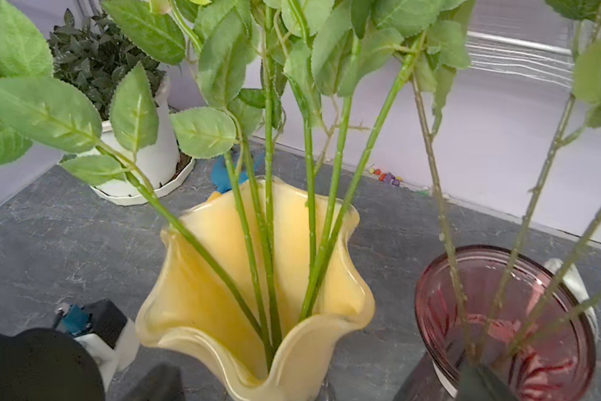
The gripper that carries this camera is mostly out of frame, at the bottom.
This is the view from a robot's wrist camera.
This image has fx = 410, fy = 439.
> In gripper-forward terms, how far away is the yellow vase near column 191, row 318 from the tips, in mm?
116
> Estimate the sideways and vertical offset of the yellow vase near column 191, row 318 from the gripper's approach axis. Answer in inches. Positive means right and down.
(-3.0, 4.0)
